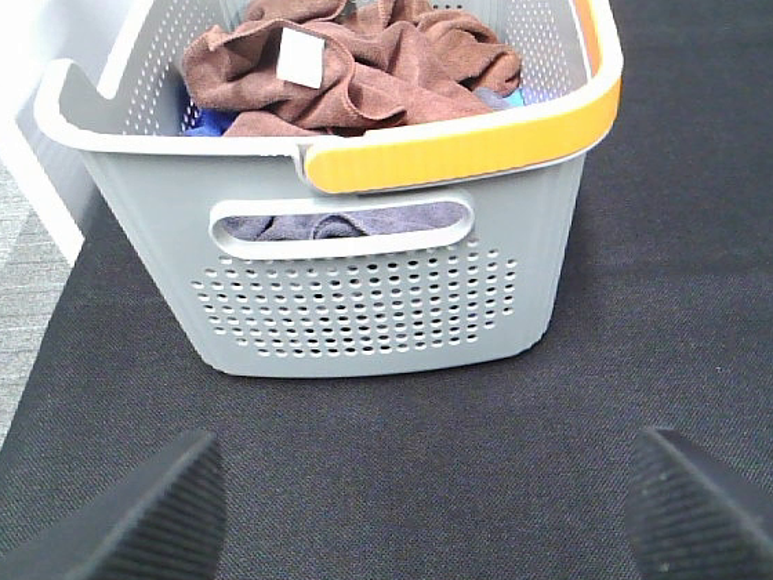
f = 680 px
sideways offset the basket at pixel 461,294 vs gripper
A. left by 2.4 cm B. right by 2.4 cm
B. right by 2.4 cm
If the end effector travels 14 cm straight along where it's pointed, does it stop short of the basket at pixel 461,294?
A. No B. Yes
B. Yes
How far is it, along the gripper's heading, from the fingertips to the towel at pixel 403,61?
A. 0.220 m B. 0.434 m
B. 0.434 m
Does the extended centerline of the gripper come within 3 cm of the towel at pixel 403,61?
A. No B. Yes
A. No
